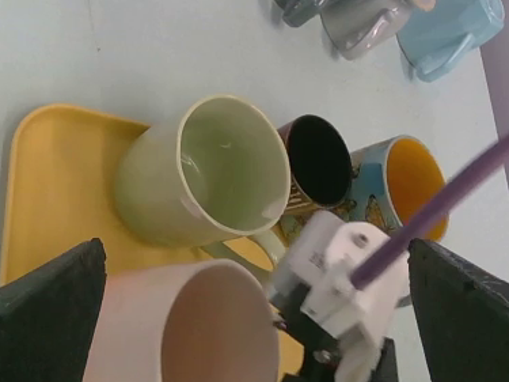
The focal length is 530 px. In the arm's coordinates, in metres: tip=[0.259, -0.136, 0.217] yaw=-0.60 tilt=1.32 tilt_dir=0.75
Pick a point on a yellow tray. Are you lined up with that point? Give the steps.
Yellow tray: pixel (37, 166)
Spot straight below the gripper: (16, 315)
Offset right in the picture: about -0.003 m
Offset up in the picture: about 0.088 m
Picture right, in the arm's axes = (cos(yaw), sin(yaw)) = (cos(-0.60), sin(-0.60)) = (0.825, -0.565)
Picture up, in the arm's axes = (-sin(yaw), cos(yaw)) = (0.565, 0.825)
Move = offset right * picture right + offset up * picture up = -0.003 * (0.825, -0.565) + 0.088 * (0.565, 0.825) = (0.047, 0.074) m
New position = tip + move = (0.259, -0.136) + (0.047, 0.074) = (0.306, -0.062) m
Length of the move = sqrt(0.047^2 + 0.074^2) = 0.088 m
Lined up (within 0.02 m)? 0.088 >= 0.02, so no
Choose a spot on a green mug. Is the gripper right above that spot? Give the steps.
Green mug: pixel (202, 177)
Spot straight below the gripper: (16, 315)
Offset right in the picture: about 0.113 m
Offset up in the picture: about 0.108 m
Picture right, in the arm's axes = (cos(yaw), sin(yaw)) = (cos(-0.60), sin(-0.60)) = (0.825, -0.565)
Picture up, in the arm's axes = (-sin(yaw), cos(yaw)) = (0.565, 0.825)
Move = offset right * picture right + offset up * picture up = 0.113 * (0.825, -0.565) + 0.108 * (0.565, 0.825) = (0.154, 0.025) m
New position = tip + move = (0.259, -0.136) + (0.154, 0.025) = (0.413, -0.111) m
Length of the move = sqrt(0.154^2 + 0.025^2) = 0.156 m
Lined up (within 0.02 m)? 0.156 >= 0.02, so no
